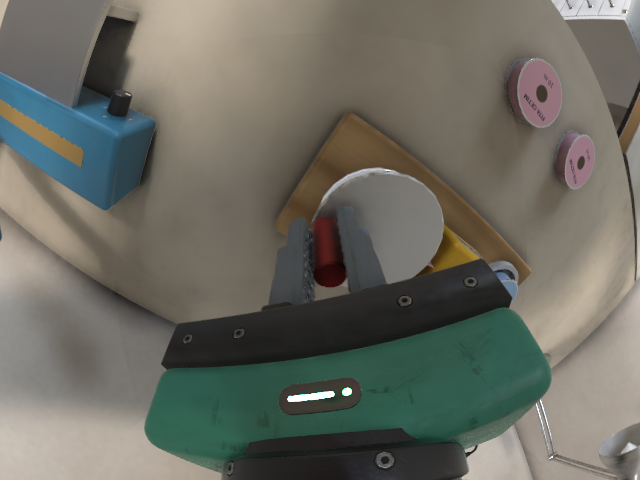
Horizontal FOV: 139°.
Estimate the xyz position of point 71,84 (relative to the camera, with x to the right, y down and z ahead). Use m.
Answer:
(-0.187, -0.117, 0.109)

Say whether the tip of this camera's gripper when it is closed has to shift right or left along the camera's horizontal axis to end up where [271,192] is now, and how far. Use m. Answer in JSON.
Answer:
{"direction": "left", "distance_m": 0.046}

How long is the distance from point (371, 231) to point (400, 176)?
43 mm

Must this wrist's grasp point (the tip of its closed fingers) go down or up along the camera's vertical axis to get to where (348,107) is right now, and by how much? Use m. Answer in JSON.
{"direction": "up", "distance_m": 0.099}

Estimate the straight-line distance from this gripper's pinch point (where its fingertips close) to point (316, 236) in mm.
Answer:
12

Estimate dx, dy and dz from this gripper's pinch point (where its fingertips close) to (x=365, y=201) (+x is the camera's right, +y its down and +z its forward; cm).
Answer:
(2.7, -1.6, 0.2)

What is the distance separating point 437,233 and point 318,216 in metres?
0.089

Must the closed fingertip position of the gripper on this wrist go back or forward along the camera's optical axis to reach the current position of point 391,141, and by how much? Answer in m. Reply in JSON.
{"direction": "forward", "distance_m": 0.029}

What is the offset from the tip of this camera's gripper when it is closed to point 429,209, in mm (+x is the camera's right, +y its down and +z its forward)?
(73, -13, 6)

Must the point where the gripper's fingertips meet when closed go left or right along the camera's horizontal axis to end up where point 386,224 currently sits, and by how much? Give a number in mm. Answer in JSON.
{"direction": "right", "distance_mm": 43}

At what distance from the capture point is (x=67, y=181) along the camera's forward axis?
0.151 m

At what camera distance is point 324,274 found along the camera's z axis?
0.134 metres

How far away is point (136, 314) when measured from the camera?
1.015 ft

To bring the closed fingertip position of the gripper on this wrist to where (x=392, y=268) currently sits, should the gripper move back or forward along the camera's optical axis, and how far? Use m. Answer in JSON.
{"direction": "forward", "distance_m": 0.033}

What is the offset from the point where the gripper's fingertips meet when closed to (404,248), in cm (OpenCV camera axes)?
(6.0, 1.5, 2.3)

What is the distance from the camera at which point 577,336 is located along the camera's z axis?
0.470 metres

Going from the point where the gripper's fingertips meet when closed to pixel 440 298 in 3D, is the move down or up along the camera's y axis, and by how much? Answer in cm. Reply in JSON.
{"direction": "down", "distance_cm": 2.5}

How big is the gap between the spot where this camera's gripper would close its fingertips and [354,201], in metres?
0.025

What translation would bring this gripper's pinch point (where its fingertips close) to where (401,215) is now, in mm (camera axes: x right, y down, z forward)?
(53, -8, 8)

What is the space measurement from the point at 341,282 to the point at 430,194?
0.285 ft
